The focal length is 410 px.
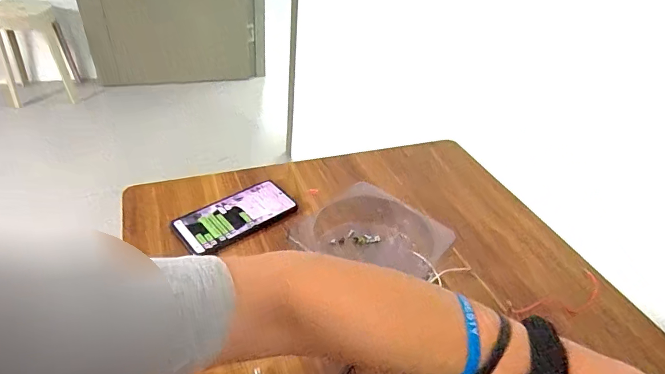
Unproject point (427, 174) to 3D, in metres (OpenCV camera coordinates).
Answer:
(0.162, -0.022, 0.699)

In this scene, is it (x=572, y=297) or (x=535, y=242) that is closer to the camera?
(x=572, y=297)

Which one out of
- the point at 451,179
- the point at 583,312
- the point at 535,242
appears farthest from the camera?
the point at 451,179

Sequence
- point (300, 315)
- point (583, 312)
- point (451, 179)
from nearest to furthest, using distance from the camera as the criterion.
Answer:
point (300, 315) < point (583, 312) < point (451, 179)

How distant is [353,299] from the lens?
29.1 cm

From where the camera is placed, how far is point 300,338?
295mm

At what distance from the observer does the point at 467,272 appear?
54.6 centimetres

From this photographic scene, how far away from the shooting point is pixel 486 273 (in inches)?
21.56

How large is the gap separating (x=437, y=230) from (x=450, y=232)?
0.017 metres

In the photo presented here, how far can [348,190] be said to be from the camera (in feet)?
1.891

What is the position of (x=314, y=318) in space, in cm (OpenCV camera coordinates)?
(-1.3, 9.4, 29.2)

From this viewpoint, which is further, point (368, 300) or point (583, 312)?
point (583, 312)

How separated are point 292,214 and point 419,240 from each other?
0.628 feet

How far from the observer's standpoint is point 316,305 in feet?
0.949

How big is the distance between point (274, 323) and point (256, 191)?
353 millimetres

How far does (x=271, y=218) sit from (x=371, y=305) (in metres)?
0.319

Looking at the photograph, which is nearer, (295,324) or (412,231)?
(295,324)

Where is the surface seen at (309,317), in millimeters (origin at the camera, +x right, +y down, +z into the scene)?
(-16, 92, 291)

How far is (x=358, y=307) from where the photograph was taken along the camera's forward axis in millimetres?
292

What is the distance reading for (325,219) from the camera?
583mm

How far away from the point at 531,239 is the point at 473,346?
0.379m

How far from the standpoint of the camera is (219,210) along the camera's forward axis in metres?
0.583
